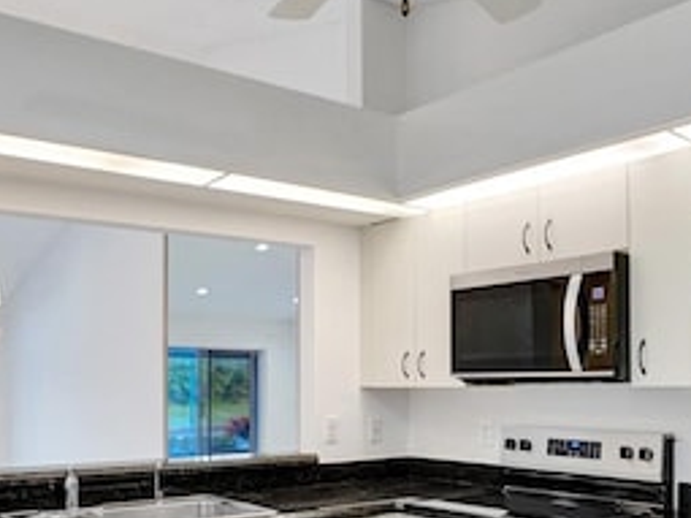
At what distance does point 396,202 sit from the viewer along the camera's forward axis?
3504 mm

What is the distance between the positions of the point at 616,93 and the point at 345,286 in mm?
1641

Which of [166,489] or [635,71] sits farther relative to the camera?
[166,489]

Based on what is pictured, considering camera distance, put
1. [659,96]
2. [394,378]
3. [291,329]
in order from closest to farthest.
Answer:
[659,96] < [394,378] < [291,329]

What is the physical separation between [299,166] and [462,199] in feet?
2.36

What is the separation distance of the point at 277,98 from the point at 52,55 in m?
0.83

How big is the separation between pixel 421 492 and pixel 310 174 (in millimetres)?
1409

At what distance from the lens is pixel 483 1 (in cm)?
221

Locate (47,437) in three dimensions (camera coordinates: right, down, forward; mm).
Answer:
(-1902, 1148, 5169)

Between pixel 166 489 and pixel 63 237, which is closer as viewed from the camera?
pixel 166 489

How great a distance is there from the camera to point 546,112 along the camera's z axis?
9.60 ft

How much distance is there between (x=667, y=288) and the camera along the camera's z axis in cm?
272

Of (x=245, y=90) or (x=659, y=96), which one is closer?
(x=659, y=96)

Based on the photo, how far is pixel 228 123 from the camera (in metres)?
3.03

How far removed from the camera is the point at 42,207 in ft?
10.4

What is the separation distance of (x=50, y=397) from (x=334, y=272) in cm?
238

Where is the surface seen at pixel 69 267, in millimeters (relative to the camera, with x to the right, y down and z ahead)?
(-1739, 71, 5262)

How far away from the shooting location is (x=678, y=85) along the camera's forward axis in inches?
99.1

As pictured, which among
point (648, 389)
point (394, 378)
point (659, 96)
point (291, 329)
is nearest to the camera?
point (659, 96)

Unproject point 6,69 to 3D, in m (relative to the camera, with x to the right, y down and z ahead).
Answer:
(-1.01, -0.55, 2.58)

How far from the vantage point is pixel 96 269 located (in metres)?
5.02

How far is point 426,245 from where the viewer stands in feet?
12.0

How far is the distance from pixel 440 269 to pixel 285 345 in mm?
1513
